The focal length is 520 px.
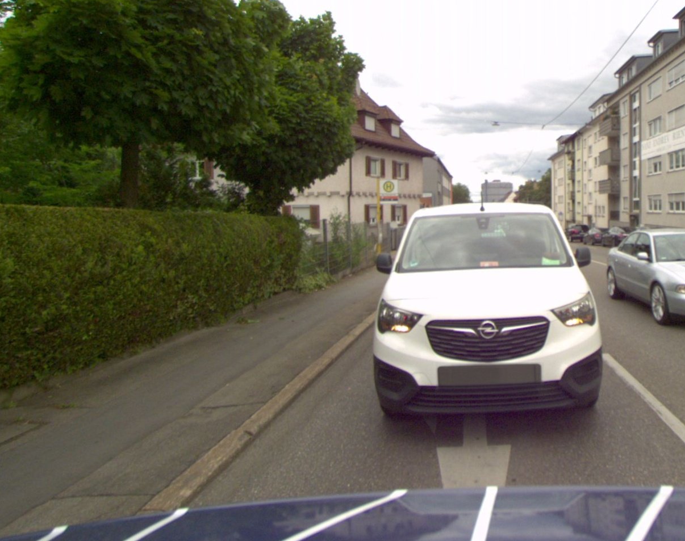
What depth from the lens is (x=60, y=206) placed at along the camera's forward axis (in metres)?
10.7

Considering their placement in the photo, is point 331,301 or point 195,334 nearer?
point 195,334

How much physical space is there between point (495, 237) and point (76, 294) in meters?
3.85

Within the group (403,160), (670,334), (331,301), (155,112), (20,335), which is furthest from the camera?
(403,160)

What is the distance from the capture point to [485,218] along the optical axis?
515cm

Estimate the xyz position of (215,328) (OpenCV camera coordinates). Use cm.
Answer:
(-161, 79, 824)

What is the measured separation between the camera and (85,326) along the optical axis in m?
5.78

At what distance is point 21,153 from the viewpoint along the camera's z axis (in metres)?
12.0

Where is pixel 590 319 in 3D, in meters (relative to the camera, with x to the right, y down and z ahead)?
(1.90, 0.40, 3.67)

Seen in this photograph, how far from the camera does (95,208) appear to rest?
1231 centimetres

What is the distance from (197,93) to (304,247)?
605 centimetres

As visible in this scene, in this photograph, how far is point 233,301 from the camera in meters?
8.77

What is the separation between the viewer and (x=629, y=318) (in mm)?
7665

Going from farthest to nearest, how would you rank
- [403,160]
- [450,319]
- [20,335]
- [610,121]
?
[610,121], [403,160], [20,335], [450,319]

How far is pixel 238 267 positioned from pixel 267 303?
175 centimetres

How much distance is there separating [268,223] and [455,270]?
19.2 ft

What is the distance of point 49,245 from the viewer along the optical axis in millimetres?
5450

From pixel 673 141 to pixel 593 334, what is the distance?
32711mm

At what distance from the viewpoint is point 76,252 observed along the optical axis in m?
5.64

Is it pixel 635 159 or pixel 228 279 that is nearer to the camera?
pixel 228 279

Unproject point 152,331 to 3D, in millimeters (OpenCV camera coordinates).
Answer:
(-1979, 660, 6835)

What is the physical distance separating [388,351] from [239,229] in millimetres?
5593

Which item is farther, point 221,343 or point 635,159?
point 635,159
